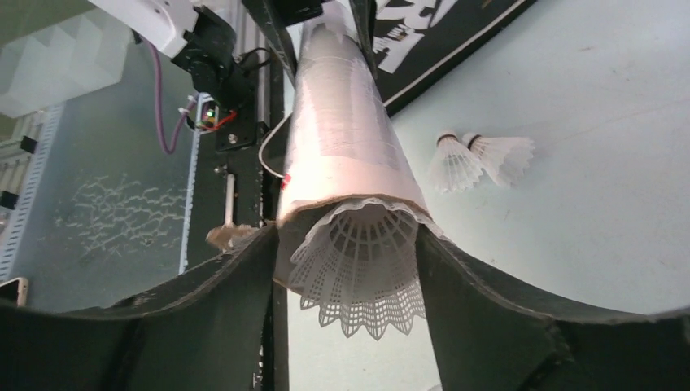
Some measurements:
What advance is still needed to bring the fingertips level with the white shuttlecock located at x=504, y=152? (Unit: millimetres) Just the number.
198

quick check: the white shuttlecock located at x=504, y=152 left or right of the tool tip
right

